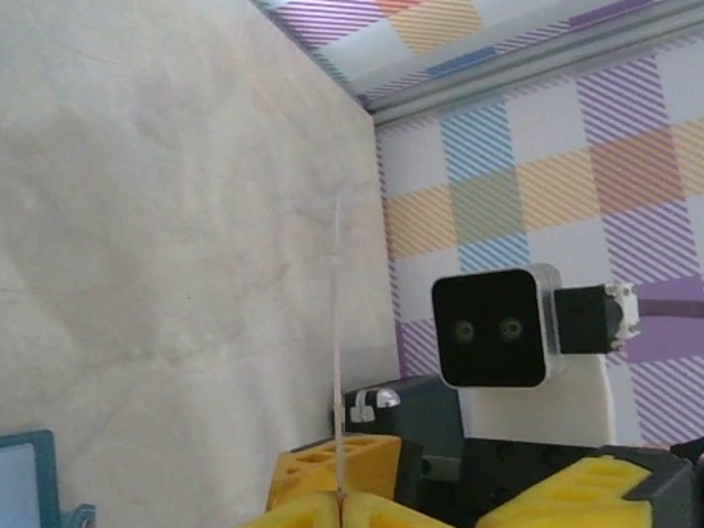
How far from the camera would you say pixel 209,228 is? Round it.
44 centimeters
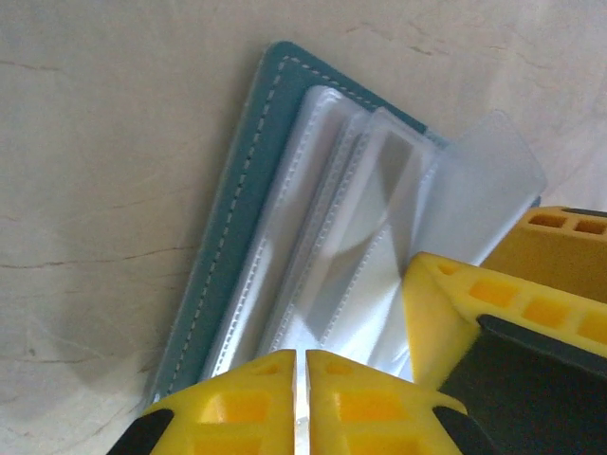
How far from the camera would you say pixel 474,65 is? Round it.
12 centimeters
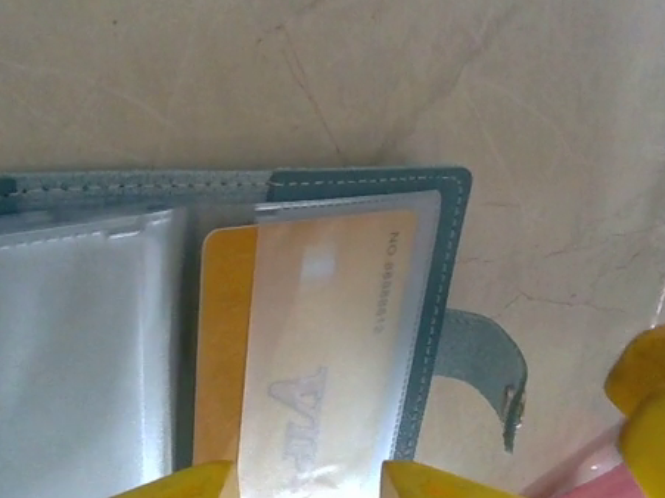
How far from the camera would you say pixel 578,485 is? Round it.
32 centimeters
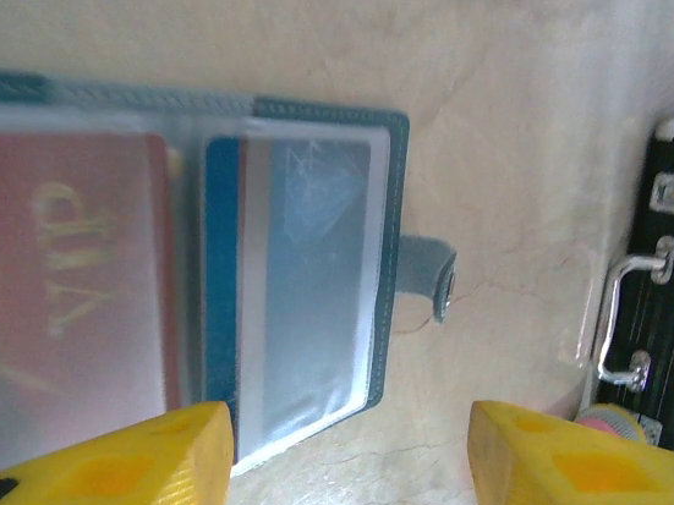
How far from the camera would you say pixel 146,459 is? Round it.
7 centimeters
